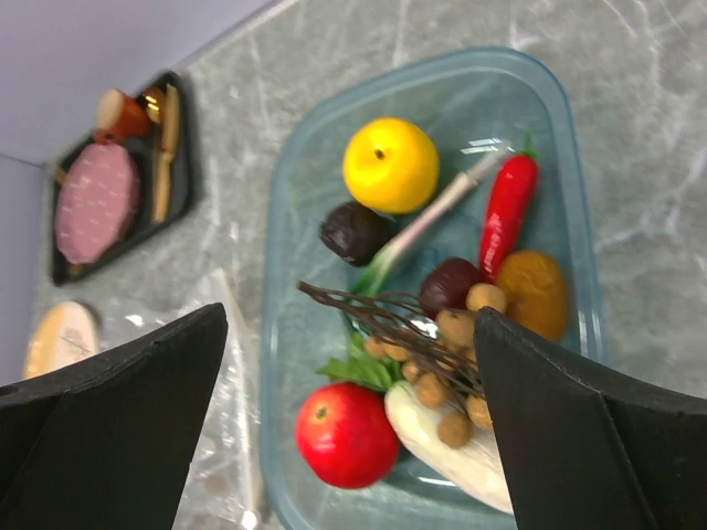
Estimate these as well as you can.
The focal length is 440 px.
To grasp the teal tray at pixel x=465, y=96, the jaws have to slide right.
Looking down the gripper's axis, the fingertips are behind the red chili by 176 mm.
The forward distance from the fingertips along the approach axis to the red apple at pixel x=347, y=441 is 19 mm.
